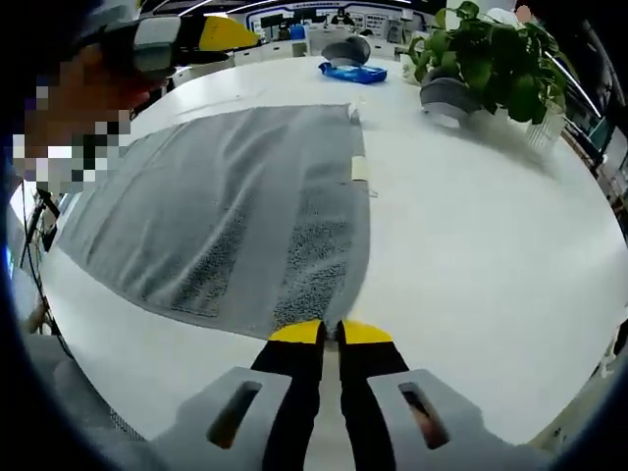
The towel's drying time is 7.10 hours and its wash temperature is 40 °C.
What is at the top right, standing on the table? It is a leafy green potted plant.
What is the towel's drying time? The towel's drying time is 7.10 hours.
From the camera's point of view, is the surface at (195, 204) or the surface at (163, 152) farther away? The surface at (163, 152).
Say the depth of the white table seen at (471, 235). (Unit: meters) 0.154 m.
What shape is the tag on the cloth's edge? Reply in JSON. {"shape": "rectangle"}
How far is the white table seen at (471, 235) from the surface at (195, 204), in meters? 0.267 m.
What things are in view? Towel, table, potted plant, blue packet, grippers
